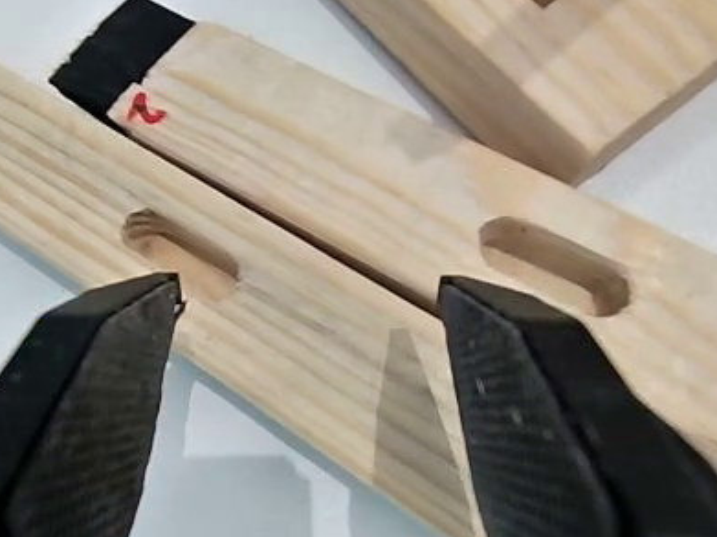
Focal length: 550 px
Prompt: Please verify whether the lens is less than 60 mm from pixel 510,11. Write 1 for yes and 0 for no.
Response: 0

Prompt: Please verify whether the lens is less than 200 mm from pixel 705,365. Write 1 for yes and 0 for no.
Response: 1

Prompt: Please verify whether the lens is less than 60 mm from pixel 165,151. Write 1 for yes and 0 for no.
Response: 0

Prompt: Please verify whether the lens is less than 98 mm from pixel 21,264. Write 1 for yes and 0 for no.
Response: 0

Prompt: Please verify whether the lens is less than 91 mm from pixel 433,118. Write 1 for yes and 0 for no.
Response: 0

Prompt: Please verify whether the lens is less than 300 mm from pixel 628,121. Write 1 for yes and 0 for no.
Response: 1

